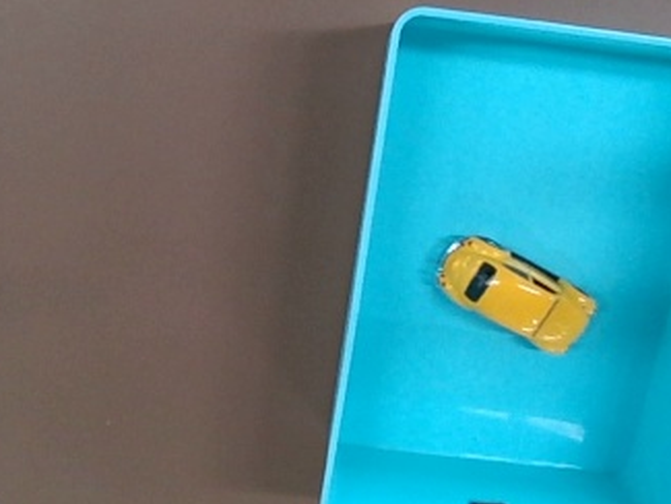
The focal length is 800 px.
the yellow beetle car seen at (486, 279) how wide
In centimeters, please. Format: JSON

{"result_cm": 4.4}

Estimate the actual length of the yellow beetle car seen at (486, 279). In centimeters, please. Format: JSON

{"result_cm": 10.5}

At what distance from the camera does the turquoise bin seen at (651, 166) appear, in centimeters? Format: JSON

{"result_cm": 52.4}

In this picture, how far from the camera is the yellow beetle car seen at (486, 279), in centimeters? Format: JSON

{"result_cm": 51.1}

